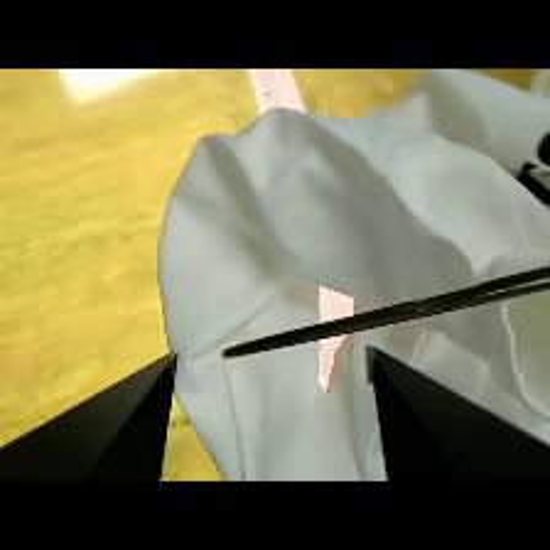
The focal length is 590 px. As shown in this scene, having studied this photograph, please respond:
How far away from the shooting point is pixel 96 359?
1.356 feet

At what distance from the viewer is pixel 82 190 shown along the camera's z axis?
0.412 metres

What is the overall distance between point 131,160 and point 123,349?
134mm

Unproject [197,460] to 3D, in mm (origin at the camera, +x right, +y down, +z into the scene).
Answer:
(-42, 127, 424)

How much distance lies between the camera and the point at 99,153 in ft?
1.359

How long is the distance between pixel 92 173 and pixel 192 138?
7.6cm

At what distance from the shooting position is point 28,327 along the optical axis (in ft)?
1.329

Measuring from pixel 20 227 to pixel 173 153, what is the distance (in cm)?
11.7

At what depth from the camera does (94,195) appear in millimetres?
414

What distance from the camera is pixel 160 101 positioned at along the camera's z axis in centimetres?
42.3

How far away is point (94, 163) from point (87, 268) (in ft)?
0.244

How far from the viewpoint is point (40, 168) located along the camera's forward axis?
405 millimetres

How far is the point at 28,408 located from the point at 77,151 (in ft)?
0.594

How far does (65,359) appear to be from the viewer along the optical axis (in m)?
0.409

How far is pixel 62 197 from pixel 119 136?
5.9cm

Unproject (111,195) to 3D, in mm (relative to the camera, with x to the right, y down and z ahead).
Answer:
(-102, -63, 417)

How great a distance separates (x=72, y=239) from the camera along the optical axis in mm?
411

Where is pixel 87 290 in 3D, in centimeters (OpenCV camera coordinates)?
(-11.9, 0.5, 41.3)
